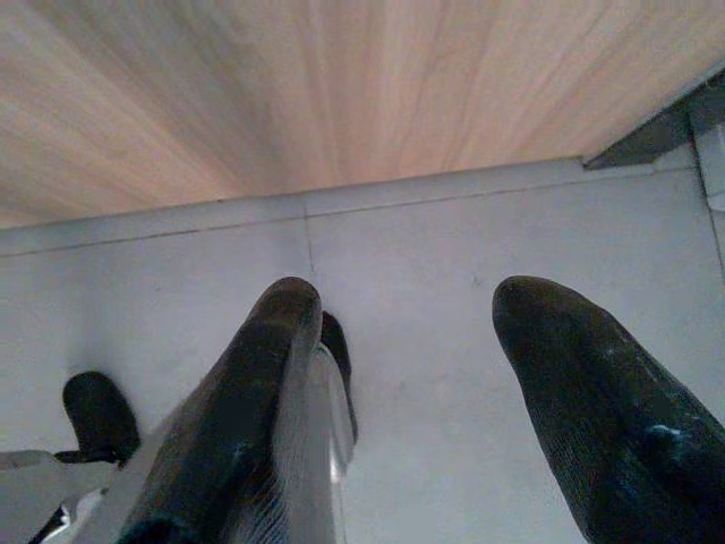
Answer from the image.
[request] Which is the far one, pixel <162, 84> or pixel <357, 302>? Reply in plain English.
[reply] Farther: pixel <357, 302>
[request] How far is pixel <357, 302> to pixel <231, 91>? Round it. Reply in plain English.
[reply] It's about 36 cm.
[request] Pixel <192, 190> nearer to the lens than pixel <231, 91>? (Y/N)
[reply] N
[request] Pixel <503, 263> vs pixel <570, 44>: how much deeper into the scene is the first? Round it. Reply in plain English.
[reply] That's about 31 cm.
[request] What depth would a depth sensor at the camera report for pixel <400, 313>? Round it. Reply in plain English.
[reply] Estimated at 63 cm.
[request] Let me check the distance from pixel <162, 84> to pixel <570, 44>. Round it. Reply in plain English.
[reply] Best guess: 29 cm.
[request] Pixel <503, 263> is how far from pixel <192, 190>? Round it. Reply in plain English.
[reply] Roughly 43 cm in a straight line.
